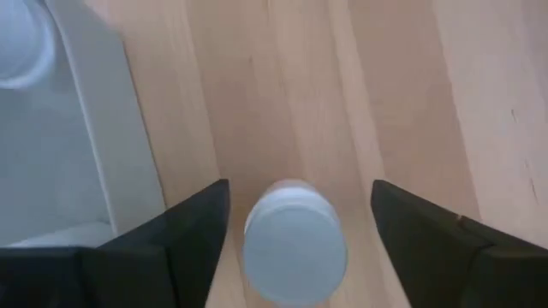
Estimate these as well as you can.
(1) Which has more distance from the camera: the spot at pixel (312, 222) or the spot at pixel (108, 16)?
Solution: The spot at pixel (108, 16).
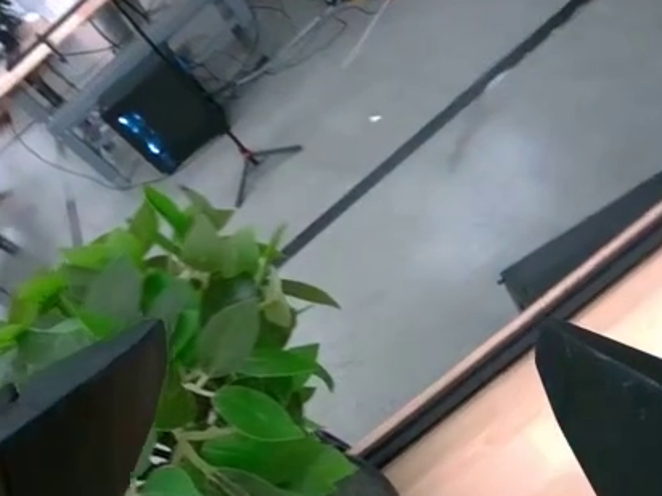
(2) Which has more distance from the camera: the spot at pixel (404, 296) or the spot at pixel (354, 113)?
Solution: The spot at pixel (354, 113).
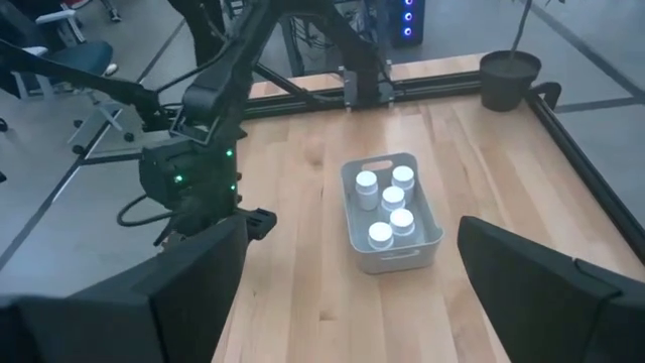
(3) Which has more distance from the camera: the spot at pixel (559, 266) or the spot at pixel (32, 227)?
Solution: The spot at pixel (32, 227).
